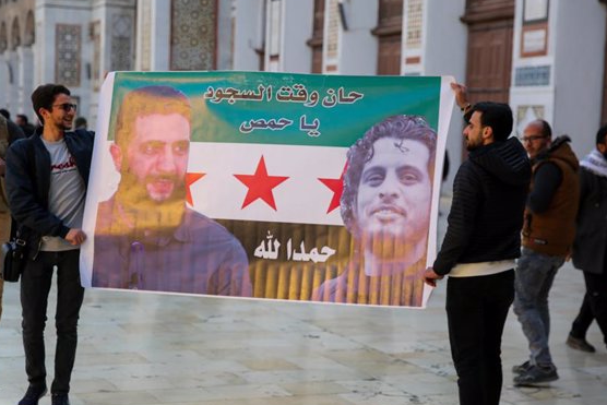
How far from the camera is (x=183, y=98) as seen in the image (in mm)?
5077

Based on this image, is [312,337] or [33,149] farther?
[312,337]

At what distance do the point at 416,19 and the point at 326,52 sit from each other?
120 inches

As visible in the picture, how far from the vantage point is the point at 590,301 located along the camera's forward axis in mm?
6876

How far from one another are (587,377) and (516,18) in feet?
31.0

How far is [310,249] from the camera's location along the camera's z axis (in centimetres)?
489

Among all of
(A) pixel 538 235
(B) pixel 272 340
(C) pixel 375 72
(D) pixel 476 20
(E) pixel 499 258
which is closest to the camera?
(E) pixel 499 258

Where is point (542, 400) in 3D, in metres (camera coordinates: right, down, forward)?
(1.20, 1.00, 5.67)

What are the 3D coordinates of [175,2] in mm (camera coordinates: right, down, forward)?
(-2767, -4309, 24333)

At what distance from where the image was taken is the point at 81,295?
509 cm

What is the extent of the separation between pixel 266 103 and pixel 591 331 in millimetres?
3657

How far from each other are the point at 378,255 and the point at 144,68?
2072 centimetres

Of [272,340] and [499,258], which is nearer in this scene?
[499,258]

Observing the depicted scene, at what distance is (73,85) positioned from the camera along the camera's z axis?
30843mm

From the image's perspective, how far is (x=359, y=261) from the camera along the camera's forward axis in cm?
487

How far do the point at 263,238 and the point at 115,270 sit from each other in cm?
69

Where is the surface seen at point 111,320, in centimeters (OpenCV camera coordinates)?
(-128, 79, 751)

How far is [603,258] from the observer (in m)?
6.66

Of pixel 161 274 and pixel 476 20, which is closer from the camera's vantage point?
pixel 161 274

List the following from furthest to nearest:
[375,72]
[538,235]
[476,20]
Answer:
[375,72]
[476,20]
[538,235]

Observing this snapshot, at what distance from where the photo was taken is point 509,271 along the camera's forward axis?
4432mm

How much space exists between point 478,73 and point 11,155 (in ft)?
42.0

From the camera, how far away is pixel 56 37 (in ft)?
100
